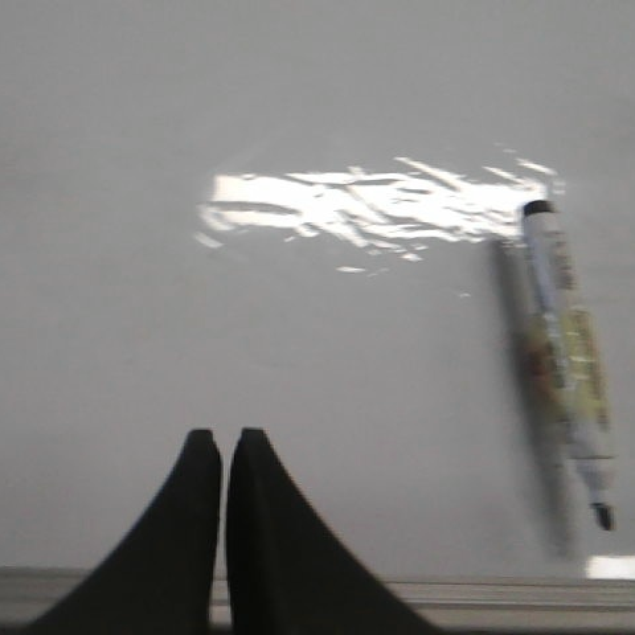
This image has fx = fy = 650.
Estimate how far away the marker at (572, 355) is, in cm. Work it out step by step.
Physical size ≈ 12.9 cm
Endpoints: (540, 201), (609, 530)
Size in pixels = √((609 - 540)² + (530 - 201)²) = 336 px
Depth = focal length · physical size / size in pixels = 650 · 12.9 / 336 = 25.0 cm
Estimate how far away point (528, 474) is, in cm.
25.4
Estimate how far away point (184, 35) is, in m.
0.291
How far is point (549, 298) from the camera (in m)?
0.255
